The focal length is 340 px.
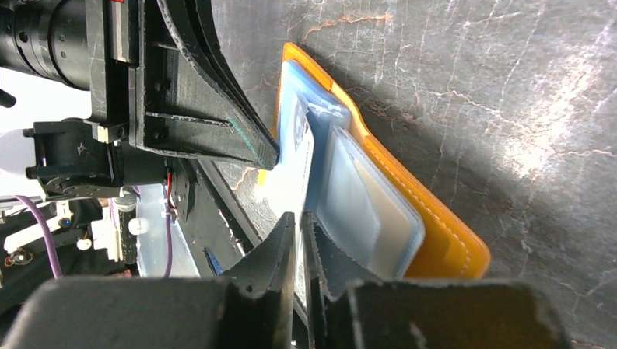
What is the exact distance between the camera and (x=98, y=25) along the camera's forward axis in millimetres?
167

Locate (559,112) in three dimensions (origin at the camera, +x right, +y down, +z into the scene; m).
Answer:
(0.071, -0.017, 0.096)

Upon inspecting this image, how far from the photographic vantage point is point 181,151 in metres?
0.203

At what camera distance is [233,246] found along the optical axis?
0.309 meters

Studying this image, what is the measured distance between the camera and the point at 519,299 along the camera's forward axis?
3.2 cm

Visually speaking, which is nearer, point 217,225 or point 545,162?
point 545,162

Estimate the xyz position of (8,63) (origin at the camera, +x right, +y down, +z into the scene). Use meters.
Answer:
(-0.187, -0.069, 0.205)

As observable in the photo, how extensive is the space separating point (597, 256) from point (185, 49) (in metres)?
0.188

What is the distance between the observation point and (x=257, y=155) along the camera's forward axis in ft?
0.672

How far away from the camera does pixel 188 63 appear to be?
18.7 centimetres

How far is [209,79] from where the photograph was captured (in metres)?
0.185

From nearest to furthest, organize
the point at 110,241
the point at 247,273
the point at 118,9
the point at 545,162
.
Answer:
the point at 247,273
the point at 545,162
the point at 118,9
the point at 110,241

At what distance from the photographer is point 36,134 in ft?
1.149

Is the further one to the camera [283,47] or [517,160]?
[283,47]

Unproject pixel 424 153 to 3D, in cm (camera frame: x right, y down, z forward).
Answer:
(4.6, -0.8, 13.3)

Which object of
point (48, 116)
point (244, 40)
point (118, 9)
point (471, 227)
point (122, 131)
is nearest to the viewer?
point (471, 227)

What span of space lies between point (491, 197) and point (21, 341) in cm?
12.1

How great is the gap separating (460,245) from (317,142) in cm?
7.2

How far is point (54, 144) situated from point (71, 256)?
3.820 feet

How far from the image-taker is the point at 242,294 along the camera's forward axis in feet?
0.117

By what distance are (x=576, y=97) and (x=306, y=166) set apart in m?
0.093

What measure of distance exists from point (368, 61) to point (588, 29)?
80 mm

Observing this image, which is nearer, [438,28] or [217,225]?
[438,28]
